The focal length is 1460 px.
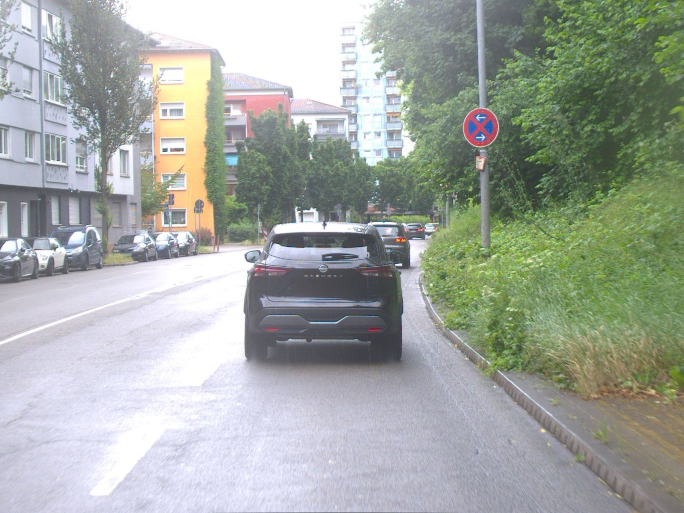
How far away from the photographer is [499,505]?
27.5ft

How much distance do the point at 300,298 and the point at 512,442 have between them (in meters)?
5.34

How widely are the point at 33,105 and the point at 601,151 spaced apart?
141 ft

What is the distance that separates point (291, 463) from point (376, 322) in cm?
610

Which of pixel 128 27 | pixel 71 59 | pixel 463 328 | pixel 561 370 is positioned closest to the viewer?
pixel 561 370

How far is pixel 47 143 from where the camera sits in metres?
67.8

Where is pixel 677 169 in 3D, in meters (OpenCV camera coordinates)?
(5.38, -1.38, 23.55)

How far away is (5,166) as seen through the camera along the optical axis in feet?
197

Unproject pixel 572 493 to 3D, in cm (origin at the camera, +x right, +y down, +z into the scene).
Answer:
(136, 139, 870)

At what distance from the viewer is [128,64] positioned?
66.0m

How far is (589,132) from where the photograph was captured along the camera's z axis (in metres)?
26.7

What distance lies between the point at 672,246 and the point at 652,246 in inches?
13.9

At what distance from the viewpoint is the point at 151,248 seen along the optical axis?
7042 cm

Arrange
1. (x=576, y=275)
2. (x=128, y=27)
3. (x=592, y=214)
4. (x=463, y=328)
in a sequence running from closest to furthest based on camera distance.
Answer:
(x=576, y=275) < (x=463, y=328) < (x=592, y=214) < (x=128, y=27)

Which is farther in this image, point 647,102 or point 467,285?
point 647,102

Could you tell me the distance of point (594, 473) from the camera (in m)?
9.36

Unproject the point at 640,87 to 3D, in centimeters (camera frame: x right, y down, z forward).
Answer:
(537, -301, 2636)

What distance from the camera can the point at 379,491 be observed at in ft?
29.1

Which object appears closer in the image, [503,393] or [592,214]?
[503,393]

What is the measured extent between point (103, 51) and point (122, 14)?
1.95 m

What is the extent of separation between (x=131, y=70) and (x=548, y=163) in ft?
120

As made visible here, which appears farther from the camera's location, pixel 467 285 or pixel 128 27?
pixel 128 27

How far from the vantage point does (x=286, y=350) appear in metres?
15.9
